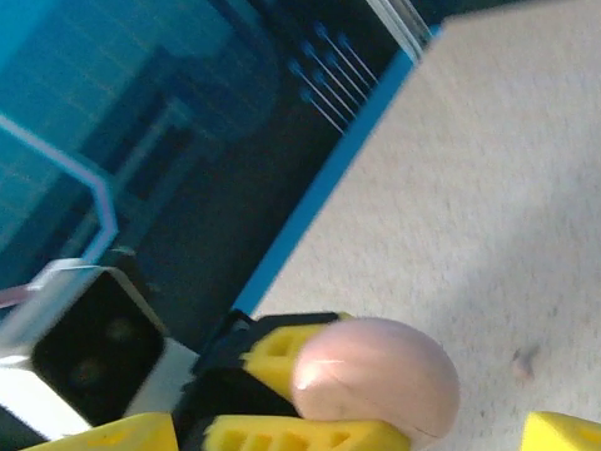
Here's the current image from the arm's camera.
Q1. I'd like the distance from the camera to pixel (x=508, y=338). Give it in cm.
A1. 40.6 centimeters

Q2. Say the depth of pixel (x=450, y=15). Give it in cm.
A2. 78.1 centimeters

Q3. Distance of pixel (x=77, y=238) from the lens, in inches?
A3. 25.7 inches

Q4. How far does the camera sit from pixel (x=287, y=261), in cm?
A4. 74.8 centimeters

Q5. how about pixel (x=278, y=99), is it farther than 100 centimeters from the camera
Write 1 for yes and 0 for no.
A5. 0

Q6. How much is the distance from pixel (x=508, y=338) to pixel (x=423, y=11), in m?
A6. 0.607 meters

